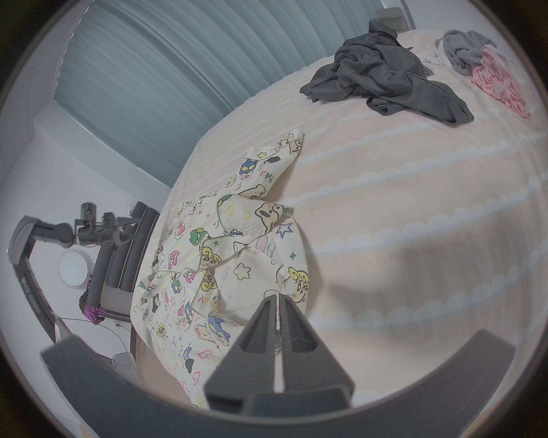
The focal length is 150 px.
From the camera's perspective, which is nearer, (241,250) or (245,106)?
(241,250)

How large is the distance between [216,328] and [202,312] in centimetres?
7.5

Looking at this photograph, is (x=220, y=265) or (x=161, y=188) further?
(x=161, y=188)

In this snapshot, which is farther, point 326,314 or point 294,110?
point 294,110

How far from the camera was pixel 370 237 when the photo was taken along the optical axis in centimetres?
13.7

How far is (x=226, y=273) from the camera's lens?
0.22 metres

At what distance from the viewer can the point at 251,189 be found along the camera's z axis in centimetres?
20.0

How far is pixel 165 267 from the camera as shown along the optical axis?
13.52 inches

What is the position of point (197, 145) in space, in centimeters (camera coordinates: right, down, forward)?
(-61.3, -59.4, 103.1)

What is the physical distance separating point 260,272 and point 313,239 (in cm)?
7.9

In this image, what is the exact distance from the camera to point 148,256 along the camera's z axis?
0.57m

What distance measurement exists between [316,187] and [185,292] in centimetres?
31.4

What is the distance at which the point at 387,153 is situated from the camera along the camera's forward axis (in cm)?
16.1

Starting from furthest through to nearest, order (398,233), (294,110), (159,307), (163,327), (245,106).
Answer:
(245,106), (294,110), (159,307), (163,327), (398,233)

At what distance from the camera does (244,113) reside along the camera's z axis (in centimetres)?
71.7

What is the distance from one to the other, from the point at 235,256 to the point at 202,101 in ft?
5.21

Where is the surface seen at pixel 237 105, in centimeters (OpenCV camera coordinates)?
(-34.9, -108.1, 116.3)

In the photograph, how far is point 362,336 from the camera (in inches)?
3.91

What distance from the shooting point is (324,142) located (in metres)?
0.24

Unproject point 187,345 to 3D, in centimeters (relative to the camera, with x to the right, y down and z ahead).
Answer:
(-14.9, 21.5, 18.2)

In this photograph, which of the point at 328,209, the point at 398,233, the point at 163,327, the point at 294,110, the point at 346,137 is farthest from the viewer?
the point at 294,110

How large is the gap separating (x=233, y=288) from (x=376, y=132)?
0.32 metres

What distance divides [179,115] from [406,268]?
1905mm
